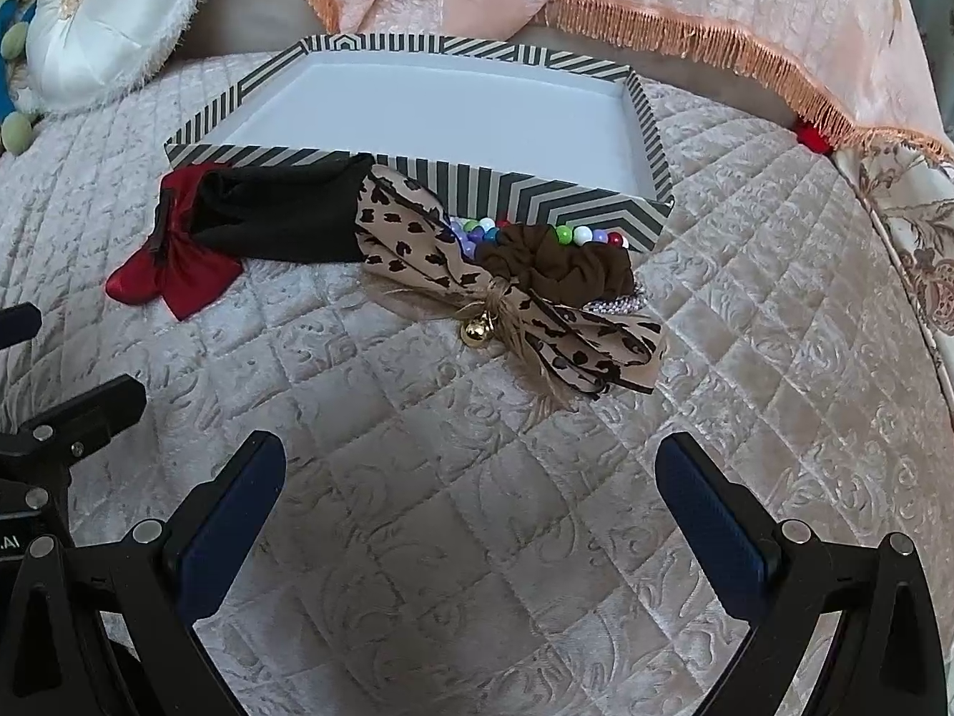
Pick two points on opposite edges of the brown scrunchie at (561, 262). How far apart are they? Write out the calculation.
Actual size ≈ 7.1 cm
Edge pixels: (479, 244), (634, 288)
Size in pixels = √((634 − 479)² + (288 − 244)²) = 161 px
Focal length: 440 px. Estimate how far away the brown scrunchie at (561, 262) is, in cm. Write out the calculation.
Distance = focal length × actual size / size in pixels = 440 × 7.1 / 161 = 19.4 cm
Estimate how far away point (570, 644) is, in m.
0.113
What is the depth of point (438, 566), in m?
0.130
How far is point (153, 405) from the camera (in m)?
0.159
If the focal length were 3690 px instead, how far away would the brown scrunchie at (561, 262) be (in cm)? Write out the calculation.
Distance = focal length × actual size / size in pixels = 3690 × 7.1 / 161 = 162.7 cm
